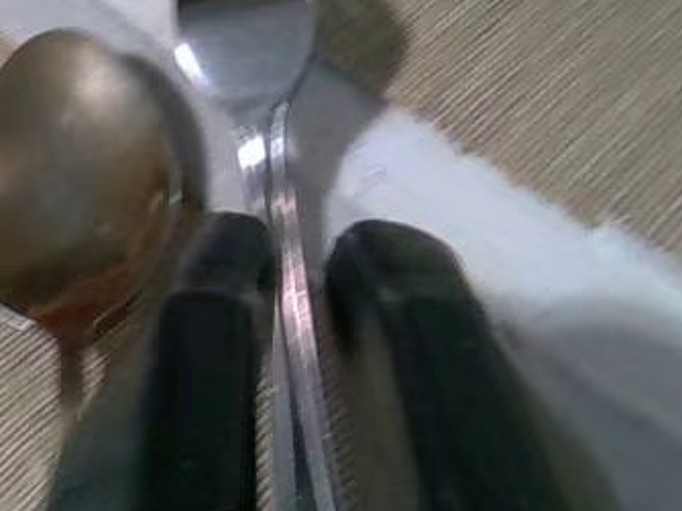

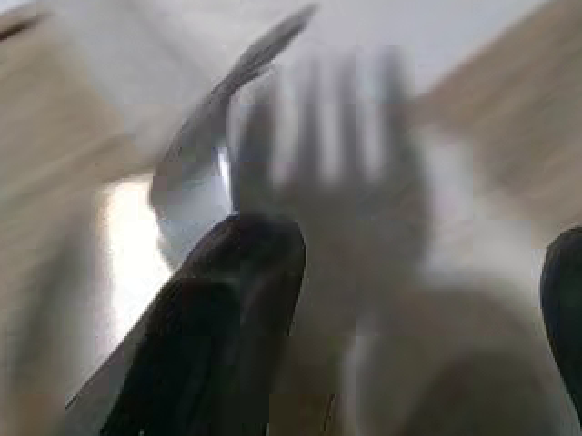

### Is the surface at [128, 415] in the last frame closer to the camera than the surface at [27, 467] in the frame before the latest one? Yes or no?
Yes.

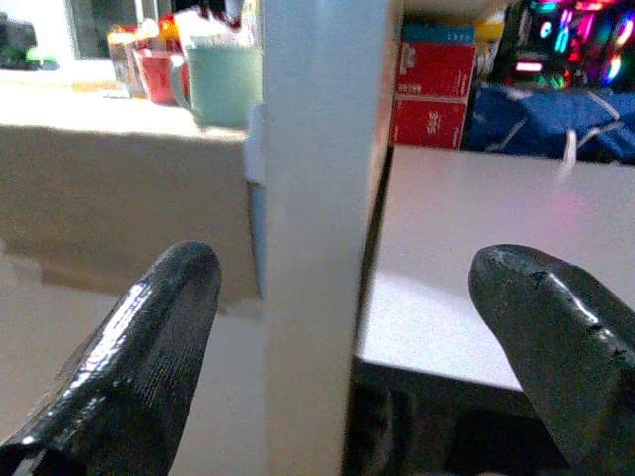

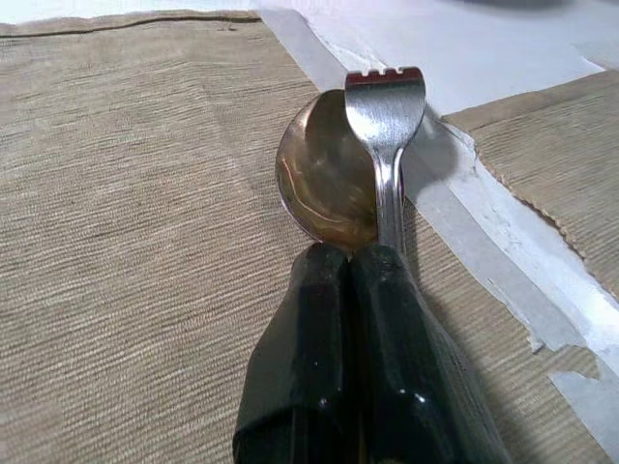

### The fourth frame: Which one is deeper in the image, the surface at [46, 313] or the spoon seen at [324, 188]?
The spoon seen at [324, 188].

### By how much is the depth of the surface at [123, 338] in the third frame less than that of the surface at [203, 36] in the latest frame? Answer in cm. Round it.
11cm.

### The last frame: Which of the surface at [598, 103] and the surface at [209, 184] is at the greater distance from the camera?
The surface at [598, 103].

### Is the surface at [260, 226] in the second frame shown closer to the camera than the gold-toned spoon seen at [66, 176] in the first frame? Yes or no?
Yes.

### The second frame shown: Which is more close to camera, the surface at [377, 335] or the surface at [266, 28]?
The surface at [377, 335].

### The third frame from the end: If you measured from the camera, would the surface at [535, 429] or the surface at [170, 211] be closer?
The surface at [535, 429].

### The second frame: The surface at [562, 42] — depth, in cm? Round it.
14cm.

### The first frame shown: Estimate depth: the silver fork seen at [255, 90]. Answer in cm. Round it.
14cm.

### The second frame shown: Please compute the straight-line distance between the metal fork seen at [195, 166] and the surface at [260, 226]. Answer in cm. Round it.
4cm.

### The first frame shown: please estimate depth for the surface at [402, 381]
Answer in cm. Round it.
7cm.

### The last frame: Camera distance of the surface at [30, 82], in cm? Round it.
14cm.

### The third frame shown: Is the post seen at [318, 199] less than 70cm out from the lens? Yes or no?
Yes.

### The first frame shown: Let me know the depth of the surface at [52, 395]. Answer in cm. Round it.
13cm.

